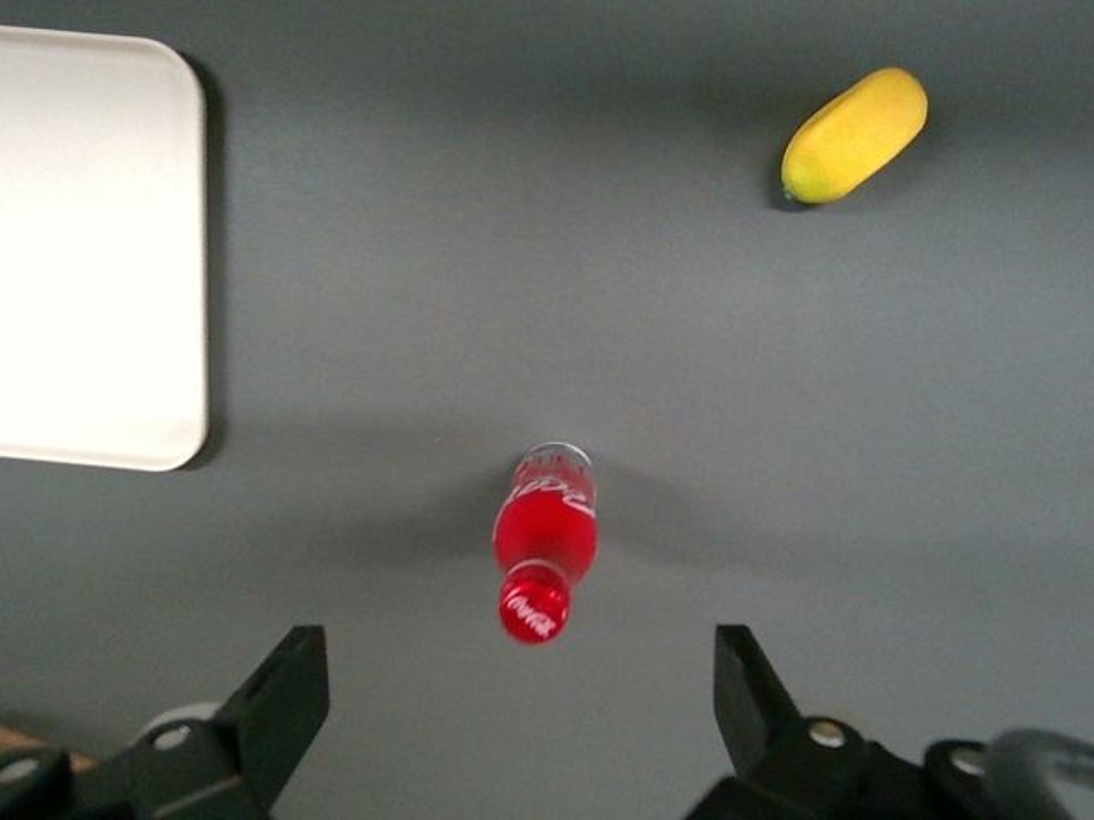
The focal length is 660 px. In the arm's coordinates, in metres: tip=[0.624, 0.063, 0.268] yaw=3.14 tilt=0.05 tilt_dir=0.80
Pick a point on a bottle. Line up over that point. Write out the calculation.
Bottle: pixel (544, 528)
Where the gripper would land: (555, 424)
Gap right in the picture ≈ -0.001 m
Gap up in the picture ≈ -0.022 m
Picture right, in the arm's axes = (cos(yaw), sin(yaw)) = (cos(3.14), sin(3.14)) = (-1.000, 0.002)
Picture up, in the arm's axes = (-sin(yaw), cos(yaw)) = (-0.002, -1.000)
Move = gap right × picture right + gap up × picture up = -0.001 × (-1.000, 0.002) + (-0.022) × (-0.002, -1.000) = (0.001, 0.022) m
Target = tip + move = (0.624, 0.063) + (0.001, 0.022) = (0.625, 0.085) m
Distance to move = √(0.001² + 0.022²) = 0.022 m
Lined up to begin with (within 0.02 m)? 0.022 ≥ 0.02, so no
